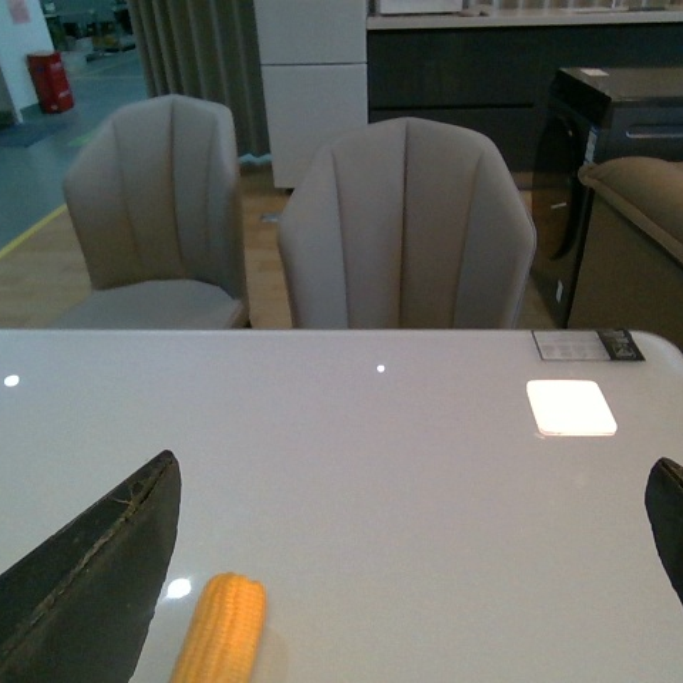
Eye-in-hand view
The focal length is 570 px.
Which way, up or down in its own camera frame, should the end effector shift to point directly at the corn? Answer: Down.
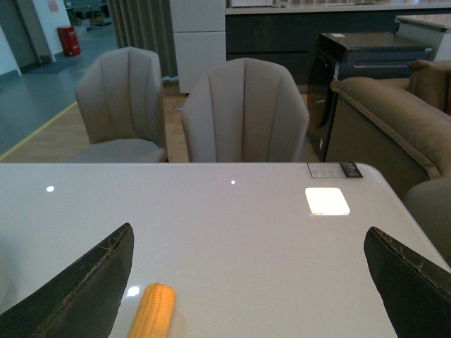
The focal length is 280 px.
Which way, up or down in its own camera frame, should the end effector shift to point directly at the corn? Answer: Down.
